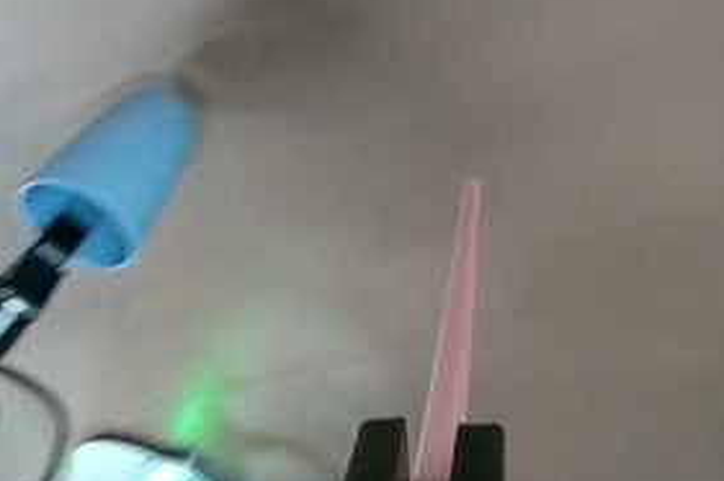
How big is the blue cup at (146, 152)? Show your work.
Real span: about 10.0 cm
Edges: (77, 222), (190, 109)
Span in the image = sqrt((190 - 77)^2 + (222 - 109)^2) = 160 px
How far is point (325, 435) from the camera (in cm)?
101.3
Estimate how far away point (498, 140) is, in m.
0.68
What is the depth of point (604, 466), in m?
0.94
